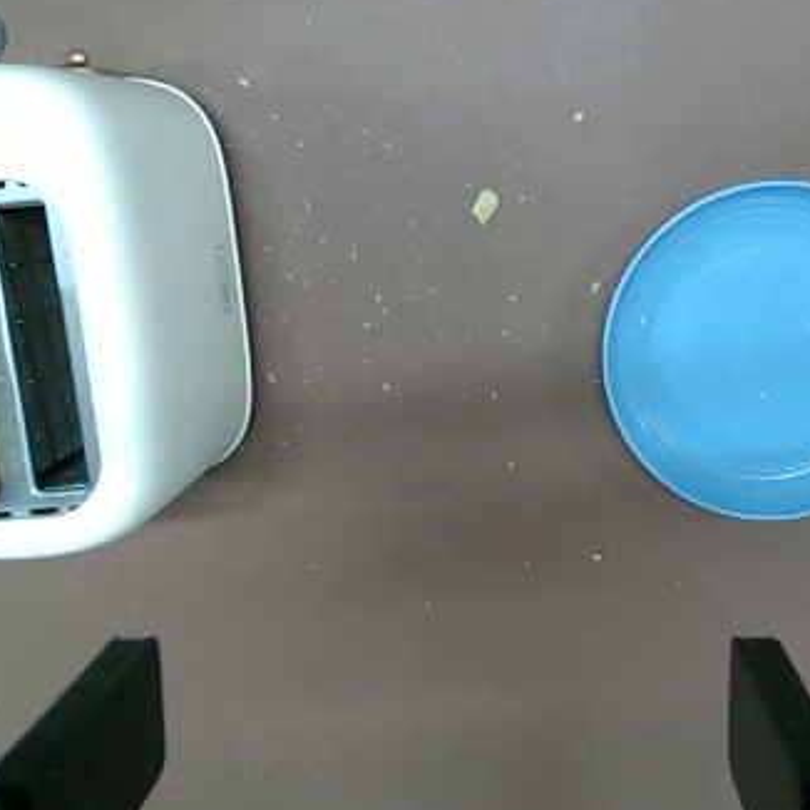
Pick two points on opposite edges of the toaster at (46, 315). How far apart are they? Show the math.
Actual size ≈ 21.5 cm
Edge pixels: (11, 64), (80, 549)
Apparent size = √((80 - 11)² + (549 - 64)²) = 490 px
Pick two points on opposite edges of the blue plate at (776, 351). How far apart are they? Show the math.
Actual size ≈ 19.7 cm
Edge pixels: (776, 182), (776, 518)
Apparent size = 518 - 182 = 336 px
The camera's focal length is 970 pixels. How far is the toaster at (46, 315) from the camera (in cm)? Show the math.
Depth = focal length · actual size / apparent size = 970 · 21.5 / 490 = 42.6 cm
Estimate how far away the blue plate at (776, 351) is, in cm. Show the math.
Depth = focal length · actual size / apparent size = 970 · 19.7 / 336 = 56.9 cm
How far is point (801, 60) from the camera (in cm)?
55.2
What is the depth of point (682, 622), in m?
0.599
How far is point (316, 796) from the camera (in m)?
0.620
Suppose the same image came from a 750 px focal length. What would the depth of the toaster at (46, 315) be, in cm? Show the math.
Depth = focal length · actual size / apparent size = 750 · 21.5 / 490 = 32.9 cm
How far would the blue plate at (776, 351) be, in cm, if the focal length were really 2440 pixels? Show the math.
Depth = focal length · actual size / apparent size = 2440 · 19.7 / 336 = 143.1 cm
